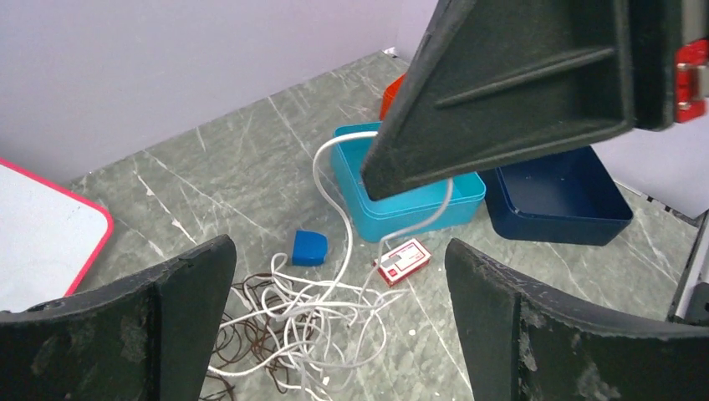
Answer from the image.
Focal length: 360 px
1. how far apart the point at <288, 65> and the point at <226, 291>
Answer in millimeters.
~628 mm
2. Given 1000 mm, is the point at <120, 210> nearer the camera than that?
Yes.
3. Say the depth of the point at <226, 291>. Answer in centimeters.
Roughly 14.1 cm from the viewpoint.
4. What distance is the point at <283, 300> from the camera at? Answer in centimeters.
I'd say 43.0 cm.
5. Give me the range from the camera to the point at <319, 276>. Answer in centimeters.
The point at <319, 276> sits about 45.6 cm away.
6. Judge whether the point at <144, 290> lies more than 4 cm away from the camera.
Yes.
